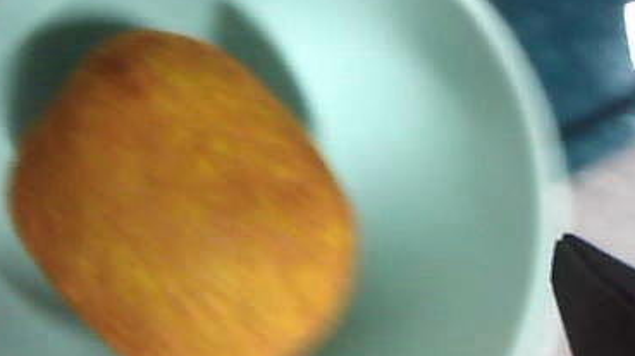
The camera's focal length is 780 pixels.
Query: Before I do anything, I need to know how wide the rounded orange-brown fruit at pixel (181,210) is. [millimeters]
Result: around 70 millimeters
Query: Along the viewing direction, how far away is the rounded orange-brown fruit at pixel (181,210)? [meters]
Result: around 0.141 meters
